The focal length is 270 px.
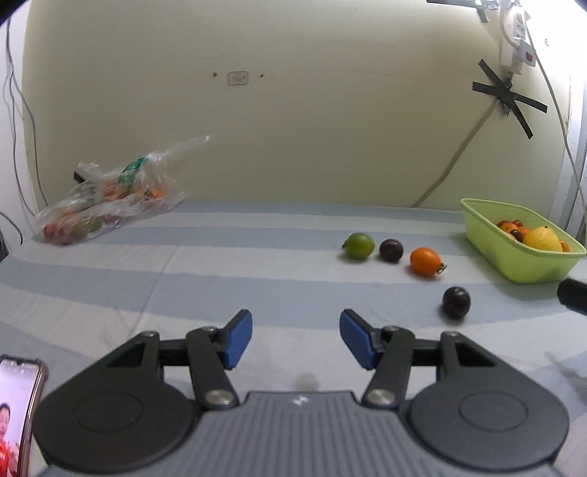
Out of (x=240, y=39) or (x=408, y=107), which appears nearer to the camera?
(x=240, y=39)

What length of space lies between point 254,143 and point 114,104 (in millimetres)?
288

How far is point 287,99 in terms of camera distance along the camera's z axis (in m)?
0.39

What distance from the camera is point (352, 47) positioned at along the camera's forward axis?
341mm

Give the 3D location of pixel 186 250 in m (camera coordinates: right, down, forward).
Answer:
(-0.135, -0.002, 0.307)

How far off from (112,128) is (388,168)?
0.52m

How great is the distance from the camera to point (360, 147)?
1.410ft

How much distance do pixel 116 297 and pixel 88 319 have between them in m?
0.04

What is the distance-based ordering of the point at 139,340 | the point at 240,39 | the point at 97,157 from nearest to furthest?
the point at 139,340 → the point at 240,39 → the point at 97,157

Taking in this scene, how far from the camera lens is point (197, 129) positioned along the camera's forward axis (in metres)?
0.41

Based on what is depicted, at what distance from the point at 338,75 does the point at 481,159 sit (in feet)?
1.04

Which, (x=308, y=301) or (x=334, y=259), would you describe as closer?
(x=308, y=301)

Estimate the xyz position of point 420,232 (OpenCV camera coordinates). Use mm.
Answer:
(175, -29, 372)

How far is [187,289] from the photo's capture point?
243 mm

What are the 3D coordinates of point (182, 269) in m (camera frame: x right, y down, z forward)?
(-0.125, 0.018, 0.273)

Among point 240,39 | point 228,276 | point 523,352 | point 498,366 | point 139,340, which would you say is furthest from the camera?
point 240,39

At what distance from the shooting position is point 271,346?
191mm

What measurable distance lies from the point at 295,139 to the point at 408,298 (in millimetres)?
311

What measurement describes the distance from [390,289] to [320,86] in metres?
0.33

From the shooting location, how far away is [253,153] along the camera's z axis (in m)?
0.43

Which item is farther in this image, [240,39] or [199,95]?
[199,95]

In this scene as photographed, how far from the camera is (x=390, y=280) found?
0.862 ft

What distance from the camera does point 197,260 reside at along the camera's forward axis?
28.9 centimetres
